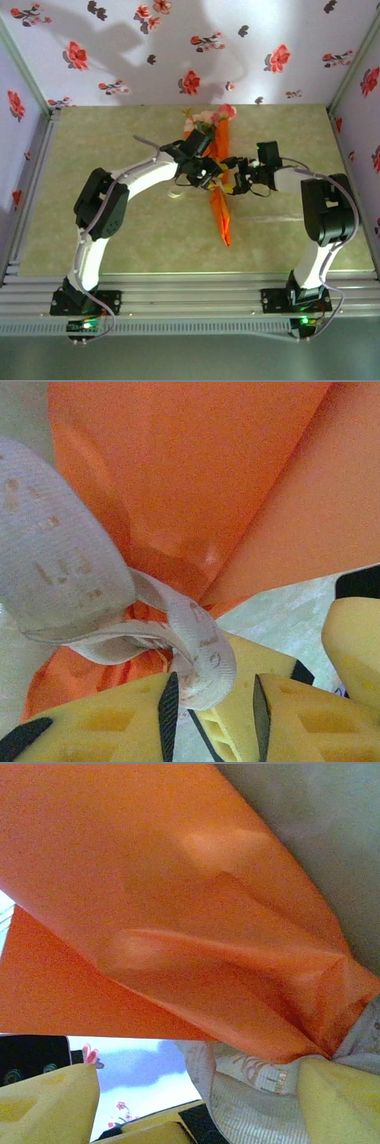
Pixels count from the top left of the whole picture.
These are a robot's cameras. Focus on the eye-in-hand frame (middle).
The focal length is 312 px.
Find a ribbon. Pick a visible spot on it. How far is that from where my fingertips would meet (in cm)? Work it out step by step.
Where the fingertips would meet: pixel (215, 668), depth: about 9.5 cm
Ribbon: pixel (54, 564), depth: about 6.0 cm
Ahead = object depth - fingertip depth = 6.0 - 9.5 = -3.5 cm
Right of the fingertips: about -3.2 cm
Down from the fingertips: about -3.1 cm
Total distance = sqrt(ahead^2 + right^2 + down^2) = sqrt((-3.5)^2 + (-3.2)^2 + (-3.1)^2) = 5.7 cm
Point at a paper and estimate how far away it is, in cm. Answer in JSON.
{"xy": [220, 485], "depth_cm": 8.3}
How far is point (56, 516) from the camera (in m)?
0.060
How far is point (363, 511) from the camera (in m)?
0.076
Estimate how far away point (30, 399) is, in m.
0.092
